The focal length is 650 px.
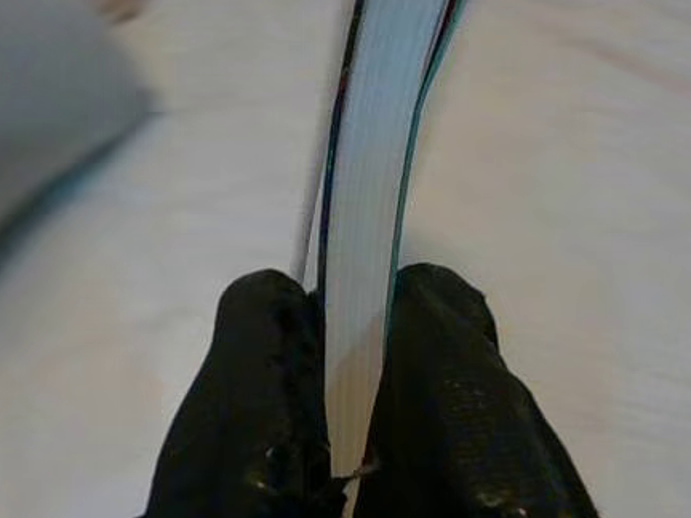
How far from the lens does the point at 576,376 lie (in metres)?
0.303

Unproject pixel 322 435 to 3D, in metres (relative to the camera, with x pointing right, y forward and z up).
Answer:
(-0.002, 0.066, -0.018)

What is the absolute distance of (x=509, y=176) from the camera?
416 millimetres

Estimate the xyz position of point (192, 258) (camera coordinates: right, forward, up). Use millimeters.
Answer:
(-85, 356, 0)

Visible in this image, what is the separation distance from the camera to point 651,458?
0.903 feet

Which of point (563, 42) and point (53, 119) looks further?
point (563, 42)

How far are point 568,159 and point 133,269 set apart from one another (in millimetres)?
282

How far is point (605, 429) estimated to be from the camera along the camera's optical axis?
28.4 cm

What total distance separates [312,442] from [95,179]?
388 millimetres

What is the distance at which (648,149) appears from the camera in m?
0.440

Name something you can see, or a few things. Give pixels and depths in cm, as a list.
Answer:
- thin book (394,128): 6.7 cm

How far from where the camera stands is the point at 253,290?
0.078 metres

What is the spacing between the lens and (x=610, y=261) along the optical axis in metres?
0.360

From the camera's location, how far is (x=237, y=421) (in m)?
0.062

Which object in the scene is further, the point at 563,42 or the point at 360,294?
the point at 563,42

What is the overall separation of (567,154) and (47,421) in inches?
13.61

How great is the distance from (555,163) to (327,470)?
0.395 metres
